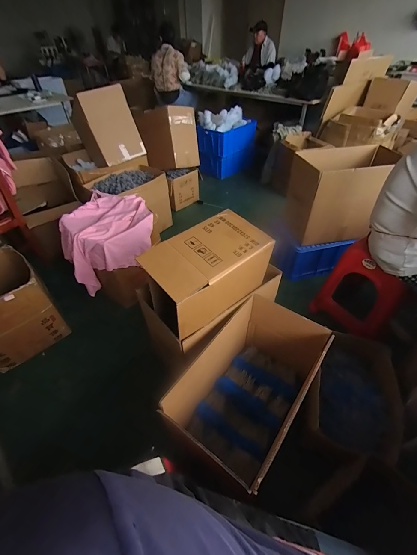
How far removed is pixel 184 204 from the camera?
2.781 m

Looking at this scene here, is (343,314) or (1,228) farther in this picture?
(1,228)

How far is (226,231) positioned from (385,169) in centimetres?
103.3

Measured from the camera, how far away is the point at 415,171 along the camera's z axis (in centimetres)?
91.5

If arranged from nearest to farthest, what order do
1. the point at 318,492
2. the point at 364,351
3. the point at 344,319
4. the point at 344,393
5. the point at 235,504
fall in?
the point at 235,504 → the point at 318,492 → the point at 344,393 → the point at 364,351 → the point at 344,319

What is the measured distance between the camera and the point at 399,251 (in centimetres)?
101.1

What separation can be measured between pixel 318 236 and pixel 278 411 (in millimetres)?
1102

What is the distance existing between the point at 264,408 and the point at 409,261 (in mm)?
810

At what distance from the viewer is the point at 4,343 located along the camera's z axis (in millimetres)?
1228

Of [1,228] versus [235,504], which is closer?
[235,504]

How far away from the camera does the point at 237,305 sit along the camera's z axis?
99.7 cm

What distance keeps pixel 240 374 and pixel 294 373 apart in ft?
0.763

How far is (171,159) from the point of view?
241.3 cm

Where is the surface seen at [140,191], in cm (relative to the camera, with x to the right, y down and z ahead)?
(-52.1, -65.9, 196.4)

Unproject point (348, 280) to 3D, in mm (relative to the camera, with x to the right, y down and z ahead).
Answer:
(864, 17, 1581)

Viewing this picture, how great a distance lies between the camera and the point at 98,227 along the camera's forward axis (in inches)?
56.66

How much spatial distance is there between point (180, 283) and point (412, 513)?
77.9cm

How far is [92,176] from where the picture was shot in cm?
221.1

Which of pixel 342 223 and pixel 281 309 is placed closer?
pixel 281 309

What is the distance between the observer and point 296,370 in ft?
3.617

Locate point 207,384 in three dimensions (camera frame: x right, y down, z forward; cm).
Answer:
(-0.4, 44.0, 105.4)

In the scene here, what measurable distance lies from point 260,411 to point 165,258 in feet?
2.367

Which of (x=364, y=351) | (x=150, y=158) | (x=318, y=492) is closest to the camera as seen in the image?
(x=318, y=492)
